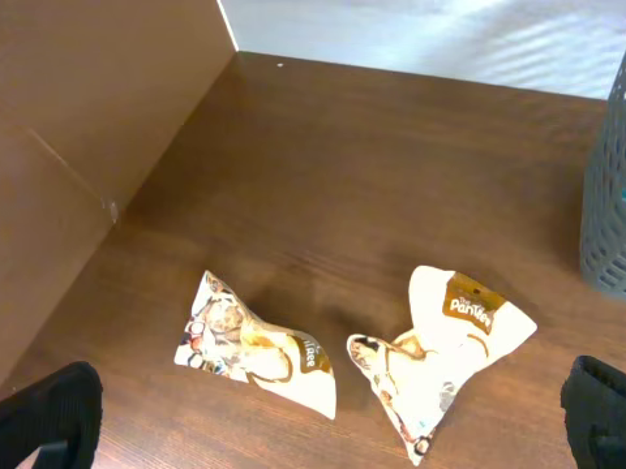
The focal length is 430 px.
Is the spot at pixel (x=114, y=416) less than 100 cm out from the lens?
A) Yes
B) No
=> A
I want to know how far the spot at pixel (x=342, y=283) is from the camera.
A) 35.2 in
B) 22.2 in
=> B
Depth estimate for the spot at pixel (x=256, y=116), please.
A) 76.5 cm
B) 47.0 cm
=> A
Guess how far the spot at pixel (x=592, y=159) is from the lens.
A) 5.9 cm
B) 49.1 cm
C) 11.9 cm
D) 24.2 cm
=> B
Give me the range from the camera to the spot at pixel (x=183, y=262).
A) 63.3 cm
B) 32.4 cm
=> A
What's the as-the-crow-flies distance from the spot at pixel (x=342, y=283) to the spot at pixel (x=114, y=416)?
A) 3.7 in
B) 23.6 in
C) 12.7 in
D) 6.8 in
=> C
